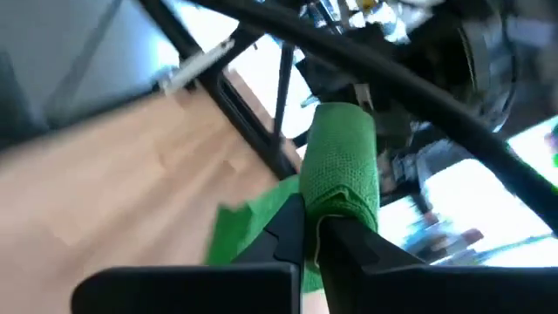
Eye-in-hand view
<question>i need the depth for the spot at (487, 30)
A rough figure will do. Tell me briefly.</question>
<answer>Close to 190 millimeters.</answer>
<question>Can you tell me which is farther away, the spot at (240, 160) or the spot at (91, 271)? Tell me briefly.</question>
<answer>The spot at (240, 160) sits farther back.</answer>
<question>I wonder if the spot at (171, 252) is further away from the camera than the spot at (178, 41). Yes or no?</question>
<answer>No.</answer>
